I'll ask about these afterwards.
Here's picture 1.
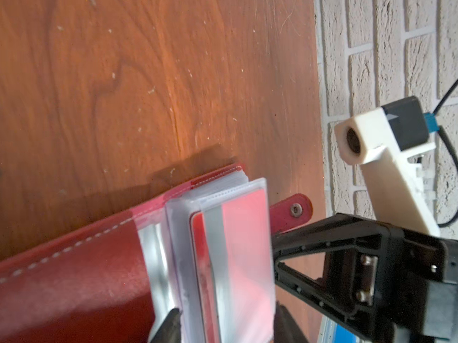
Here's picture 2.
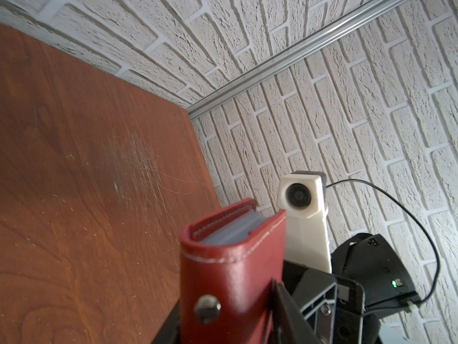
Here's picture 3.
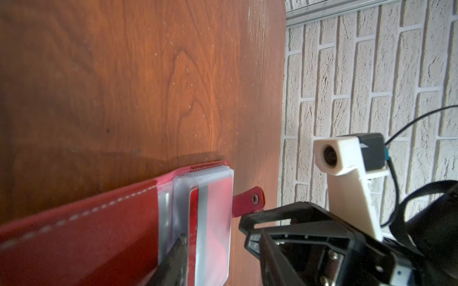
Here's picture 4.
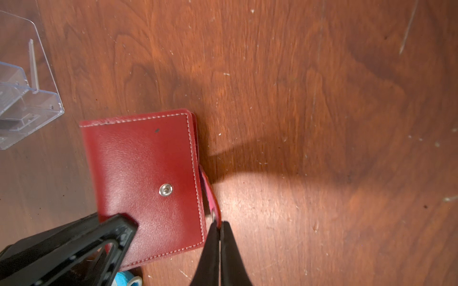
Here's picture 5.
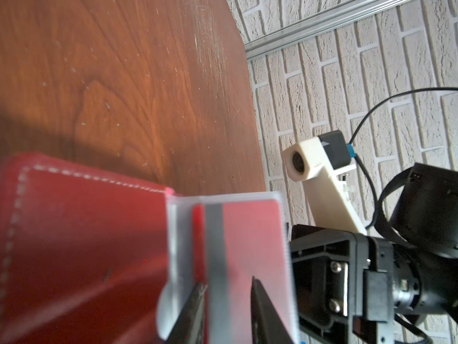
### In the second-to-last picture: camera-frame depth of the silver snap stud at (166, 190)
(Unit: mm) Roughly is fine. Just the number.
121

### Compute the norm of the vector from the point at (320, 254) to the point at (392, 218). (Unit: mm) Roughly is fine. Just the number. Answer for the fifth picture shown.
105

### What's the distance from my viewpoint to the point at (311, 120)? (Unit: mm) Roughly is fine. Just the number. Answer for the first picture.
411

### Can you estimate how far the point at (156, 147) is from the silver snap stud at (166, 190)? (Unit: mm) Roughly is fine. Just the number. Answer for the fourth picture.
31

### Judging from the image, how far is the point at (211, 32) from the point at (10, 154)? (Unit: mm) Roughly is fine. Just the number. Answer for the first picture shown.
127

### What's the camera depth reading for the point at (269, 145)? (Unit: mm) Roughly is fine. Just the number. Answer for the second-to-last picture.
118

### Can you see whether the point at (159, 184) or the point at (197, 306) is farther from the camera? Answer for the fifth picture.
point at (159, 184)

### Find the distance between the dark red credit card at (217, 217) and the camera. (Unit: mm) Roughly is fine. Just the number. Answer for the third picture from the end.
122

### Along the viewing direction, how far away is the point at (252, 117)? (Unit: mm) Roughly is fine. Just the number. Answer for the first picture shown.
200

